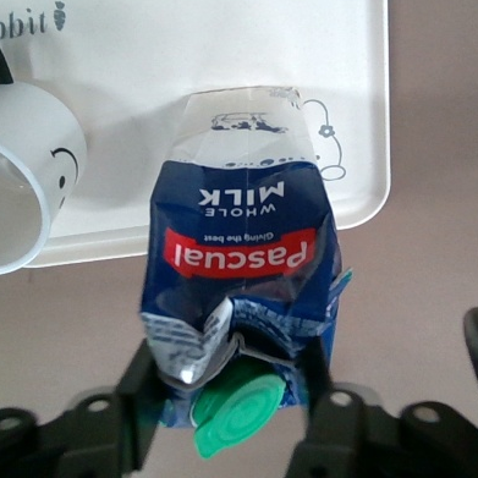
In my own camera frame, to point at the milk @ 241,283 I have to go up.
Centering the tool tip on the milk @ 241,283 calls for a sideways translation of 0.5 centimeters right.
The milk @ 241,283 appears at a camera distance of 13.3 centimeters.
